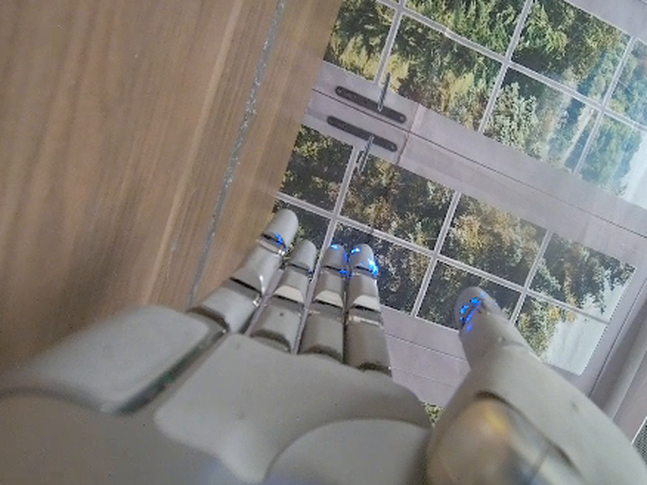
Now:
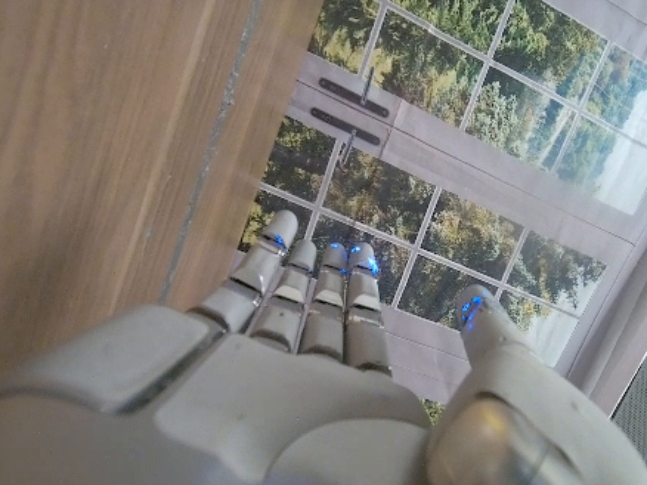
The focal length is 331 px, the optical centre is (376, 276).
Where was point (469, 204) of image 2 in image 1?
[489, 208]
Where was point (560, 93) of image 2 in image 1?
[581, 92]
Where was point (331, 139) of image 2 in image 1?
[348, 147]
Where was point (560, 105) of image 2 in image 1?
[582, 104]
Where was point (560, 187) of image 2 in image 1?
[584, 187]
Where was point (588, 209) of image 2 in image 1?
[614, 209]
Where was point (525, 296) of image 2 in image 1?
[549, 301]
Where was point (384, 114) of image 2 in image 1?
[401, 120]
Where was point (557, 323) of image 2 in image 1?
[584, 328]
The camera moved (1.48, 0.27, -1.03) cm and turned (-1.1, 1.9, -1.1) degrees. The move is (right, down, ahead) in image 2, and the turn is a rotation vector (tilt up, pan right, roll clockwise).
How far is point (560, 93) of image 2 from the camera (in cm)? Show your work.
Same point in image 1: (581, 92)
Lens distortion: small, but non-square pixels can throw off triangulation
Estimated depth ≈ 59.0 cm
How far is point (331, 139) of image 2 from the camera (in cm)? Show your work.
Same point in image 1: (348, 147)
Lens distortion: small, but non-square pixels can throw off triangulation
Estimated depth ≈ 56.1 cm
